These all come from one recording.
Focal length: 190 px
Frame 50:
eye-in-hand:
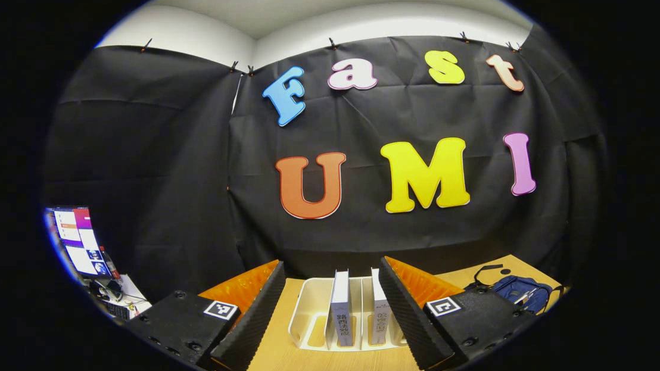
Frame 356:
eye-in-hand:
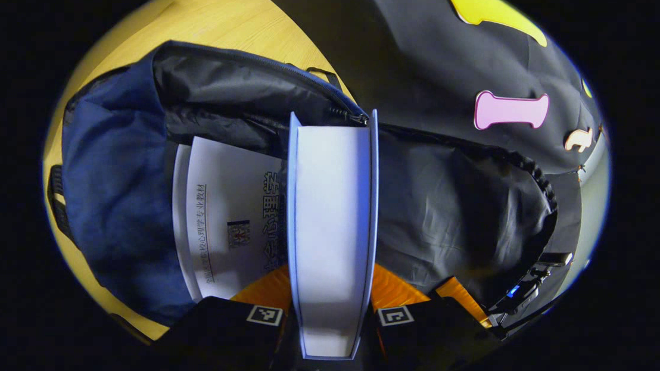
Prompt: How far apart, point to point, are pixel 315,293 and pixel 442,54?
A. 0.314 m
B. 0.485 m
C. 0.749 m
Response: B. 0.485 m

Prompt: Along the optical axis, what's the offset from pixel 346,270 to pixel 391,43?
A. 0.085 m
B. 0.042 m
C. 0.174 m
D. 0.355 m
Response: C. 0.174 m

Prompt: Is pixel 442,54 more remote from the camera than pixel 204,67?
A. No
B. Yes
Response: B. Yes

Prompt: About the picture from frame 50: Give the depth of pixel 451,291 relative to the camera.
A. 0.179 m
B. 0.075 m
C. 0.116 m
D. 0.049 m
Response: B. 0.075 m

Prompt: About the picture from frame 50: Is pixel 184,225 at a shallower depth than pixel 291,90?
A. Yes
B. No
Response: A. Yes

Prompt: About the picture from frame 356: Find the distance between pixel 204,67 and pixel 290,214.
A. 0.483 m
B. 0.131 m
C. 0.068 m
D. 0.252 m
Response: B. 0.131 m

